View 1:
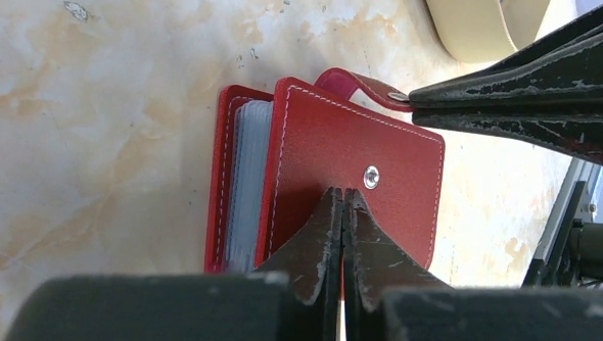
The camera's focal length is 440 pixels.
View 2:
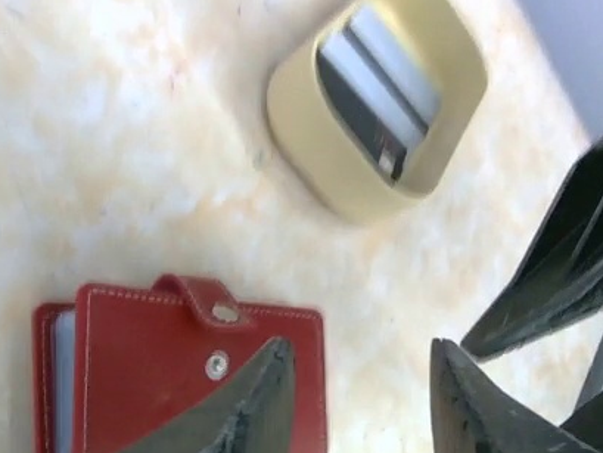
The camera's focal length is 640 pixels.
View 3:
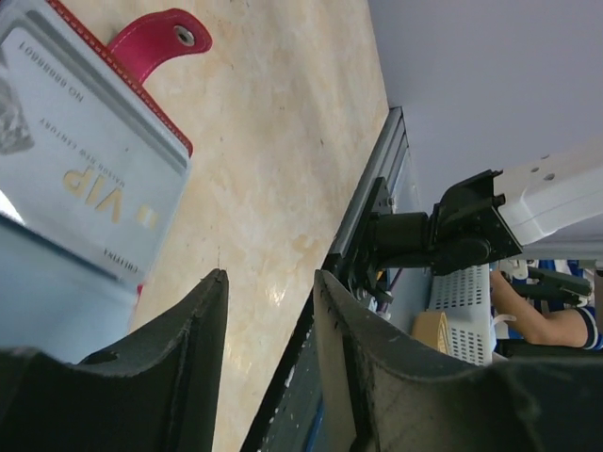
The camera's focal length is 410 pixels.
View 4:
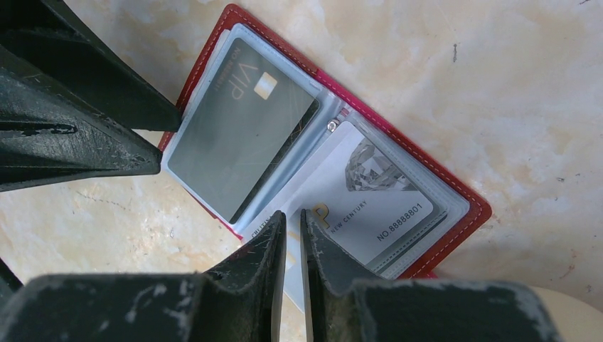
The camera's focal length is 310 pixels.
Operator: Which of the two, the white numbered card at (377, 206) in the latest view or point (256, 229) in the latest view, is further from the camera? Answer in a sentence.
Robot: As for the white numbered card at (377, 206) in the latest view and point (256, 229) in the latest view, the farther away is point (256, 229) in the latest view.
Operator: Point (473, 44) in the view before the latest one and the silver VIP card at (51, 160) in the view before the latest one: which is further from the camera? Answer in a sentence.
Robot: When point (473, 44) in the view before the latest one and the silver VIP card at (51, 160) in the view before the latest one are compared by camera distance, the farther is point (473, 44) in the view before the latest one.
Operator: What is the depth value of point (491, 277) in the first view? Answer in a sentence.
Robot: Point (491, 277) in the first view appears at a camera distance of 12.5 inches.
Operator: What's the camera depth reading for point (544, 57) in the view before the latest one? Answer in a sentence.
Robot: In camera coordinates, point (544, 57) in the view before the latest one has a depth of 23.6 inches.
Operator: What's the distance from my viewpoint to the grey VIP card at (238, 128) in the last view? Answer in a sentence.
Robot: Seen from the camera, the grey VIP card at (238, 128) in the last view lies at a depth of 6.2 inches.
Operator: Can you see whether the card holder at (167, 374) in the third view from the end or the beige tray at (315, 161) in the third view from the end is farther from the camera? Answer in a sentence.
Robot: Of the two, the card holder at (167, 374) in the third view from the end and the beige tray at (315, 161) in the third view from the end, the farther is the beige tray.
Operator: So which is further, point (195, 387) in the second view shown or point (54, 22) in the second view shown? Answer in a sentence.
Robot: Depth comparison of point (195, 387) in the second view shown and point (54, 22) in the second view shown: the farther is point (54, 22) in the second view shown.
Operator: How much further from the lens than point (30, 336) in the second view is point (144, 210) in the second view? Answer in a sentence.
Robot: The depth gap between point (30, 336) in the second view and the farther point (144, 210) in the second view is 1.9 inches.
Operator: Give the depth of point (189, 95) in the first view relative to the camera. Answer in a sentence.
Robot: The distance from the camera to point (189, 95) in the first view is 5.5 inches.
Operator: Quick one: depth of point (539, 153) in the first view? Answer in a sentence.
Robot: Point (539, 153) in the first view lies at roughly 16.1 inches from the camera.
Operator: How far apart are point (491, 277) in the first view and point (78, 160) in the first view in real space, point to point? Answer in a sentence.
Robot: Measured in 3D, the distance from point (491, 277) in the first view to point (78, 160) in the first view is 11.5 inches.
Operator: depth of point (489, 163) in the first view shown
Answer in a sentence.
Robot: The distance from the camera to point (489, 163) in the first view shown is 12.4 inches.
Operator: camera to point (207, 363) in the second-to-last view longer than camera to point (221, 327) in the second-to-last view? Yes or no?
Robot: no
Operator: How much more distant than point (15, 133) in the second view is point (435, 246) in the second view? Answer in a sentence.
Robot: The difference in camera distance, point (435, 246) in the second view minus point (15, 133) in the second view, is 6.1 inches.
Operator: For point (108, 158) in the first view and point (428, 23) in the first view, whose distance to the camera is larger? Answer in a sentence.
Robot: Between point (108, 158) in the first view and point (428, 23) in the first view, the one lying at greater depth is point (428, 23) in the first view.
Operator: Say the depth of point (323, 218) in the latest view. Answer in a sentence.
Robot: The estimated depth of point (323, 218) in the latest view from the camera is 5.8 inches.
